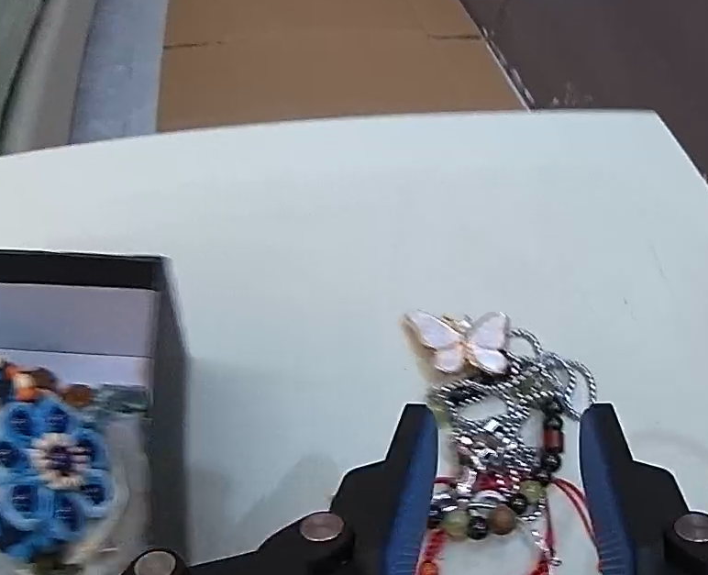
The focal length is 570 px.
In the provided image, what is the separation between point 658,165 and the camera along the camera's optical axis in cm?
28.1

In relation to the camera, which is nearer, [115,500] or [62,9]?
[115,500]

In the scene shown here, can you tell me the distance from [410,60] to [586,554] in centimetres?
101.0

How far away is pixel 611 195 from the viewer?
0.262m

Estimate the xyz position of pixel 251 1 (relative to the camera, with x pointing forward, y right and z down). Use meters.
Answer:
(1.081, -0.248, -0.592)

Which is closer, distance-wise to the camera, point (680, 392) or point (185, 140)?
point (680, 392)

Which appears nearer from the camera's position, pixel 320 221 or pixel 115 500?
pixel 115 500

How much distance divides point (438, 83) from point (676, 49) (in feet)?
1.526

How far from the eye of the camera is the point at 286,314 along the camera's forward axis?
0.207m

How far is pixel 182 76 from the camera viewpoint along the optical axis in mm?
926

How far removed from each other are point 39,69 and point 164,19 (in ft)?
1.875

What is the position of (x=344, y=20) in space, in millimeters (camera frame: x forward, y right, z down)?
(1080, -44, -545)

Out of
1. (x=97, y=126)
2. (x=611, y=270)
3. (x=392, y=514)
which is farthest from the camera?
(x=97, y=126)

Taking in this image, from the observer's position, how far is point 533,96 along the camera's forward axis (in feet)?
3.222

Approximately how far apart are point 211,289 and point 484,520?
0.413 ft

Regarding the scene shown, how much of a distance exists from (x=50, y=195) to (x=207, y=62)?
83.1cm

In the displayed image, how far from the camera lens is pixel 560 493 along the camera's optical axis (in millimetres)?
180

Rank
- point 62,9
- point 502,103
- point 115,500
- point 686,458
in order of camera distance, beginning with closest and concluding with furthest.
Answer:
point 115,500
point 686,458
point 62,9
point 502,103

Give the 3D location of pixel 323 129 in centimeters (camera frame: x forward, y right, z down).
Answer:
(26.1, -1.7, -7.4)

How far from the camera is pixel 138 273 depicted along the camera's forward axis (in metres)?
0.146

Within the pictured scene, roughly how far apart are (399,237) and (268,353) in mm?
74

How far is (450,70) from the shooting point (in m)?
1.029

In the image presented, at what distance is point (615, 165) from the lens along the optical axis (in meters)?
0.275
